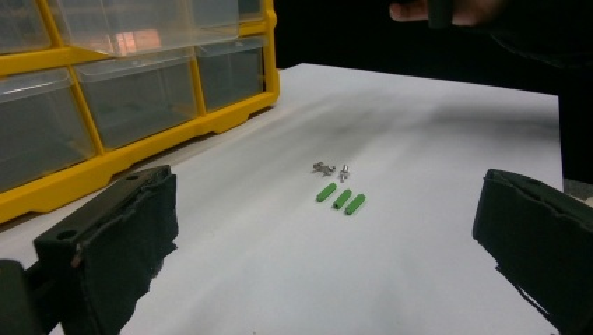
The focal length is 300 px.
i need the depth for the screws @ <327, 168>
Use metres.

Depth: 0.303 m.

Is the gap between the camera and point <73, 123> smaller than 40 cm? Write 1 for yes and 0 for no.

1

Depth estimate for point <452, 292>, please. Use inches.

It's 7.0 in away.

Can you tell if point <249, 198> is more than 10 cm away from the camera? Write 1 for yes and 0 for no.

1

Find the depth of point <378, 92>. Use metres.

Depth: 0.520 m.

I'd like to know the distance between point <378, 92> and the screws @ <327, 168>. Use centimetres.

Just about 27.5 cm.

